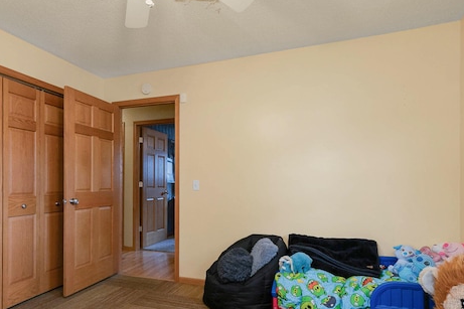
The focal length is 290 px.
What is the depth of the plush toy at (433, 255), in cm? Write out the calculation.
Opposite edges: (424, 246), (441, 262)
Actual size ≈ 18.2 cm
Apparent size = √((441 − 424)² + (262 − 246)²) = 23 px
Distance from the camera = focal length × actual size / apparent size = 290 × 18.2 / 23 = 229.5 cm
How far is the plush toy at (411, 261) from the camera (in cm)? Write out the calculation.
Opposite edges: (393, 247), (435, 265)
Actual size ≈ 33.4 cm
Apparent size = √((435 − 393)² + (265 − 247)²) = 46 px
Distance from the camera = focal length × actual size / apparent size = 290 × 33.4 / 46 = 210.6 cm
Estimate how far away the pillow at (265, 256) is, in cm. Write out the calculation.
Opposite edges: (250, 273), (277, 246)
Actual size ≈ 32.8 cm
Apparent size = √((277 − 250)² + (273 − 246)²) = 38 px
Distance from the camera = focal length × actual size / apparent size = 290 × 32.8 / 38 = 250.3 cm
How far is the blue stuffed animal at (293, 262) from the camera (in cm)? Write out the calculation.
Opposite edges: (278, 262), (312, 262)
Actual size ≈ 26.7 cm
Apparent size = 312 − 278 = 34 px
Distance from the camera = focal length × actual size / apparent size = 290 × 26.7 / 34 = 227.7 cm
